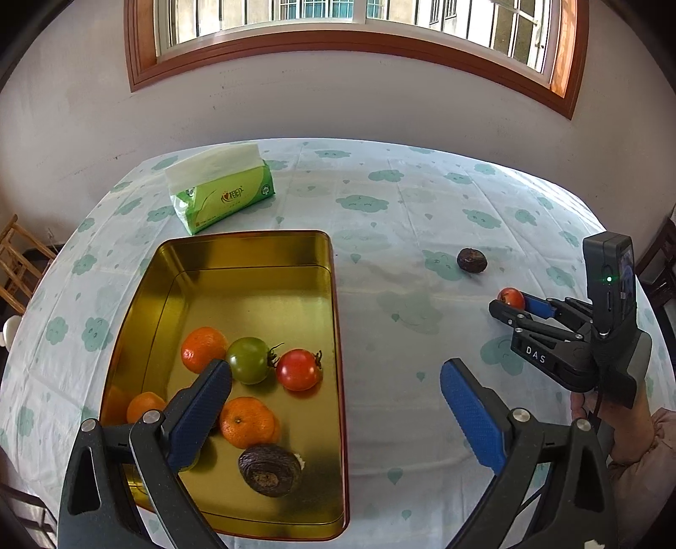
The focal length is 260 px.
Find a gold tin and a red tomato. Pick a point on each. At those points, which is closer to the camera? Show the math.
Gold tin: pixel (249, 249), depth ~ 24.5 cm
Red tomato: pixel (299, 369), depth ~ 17.6 cm
Comparison: 17.6 < 24.5
Closer to the camera: red tomato
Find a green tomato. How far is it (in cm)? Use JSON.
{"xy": [249, 359], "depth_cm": 17.3}
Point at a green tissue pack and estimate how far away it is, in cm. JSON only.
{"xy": [222, 192], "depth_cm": 29.2}
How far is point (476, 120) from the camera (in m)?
0.611
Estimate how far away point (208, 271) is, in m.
0.256
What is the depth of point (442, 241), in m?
0.307
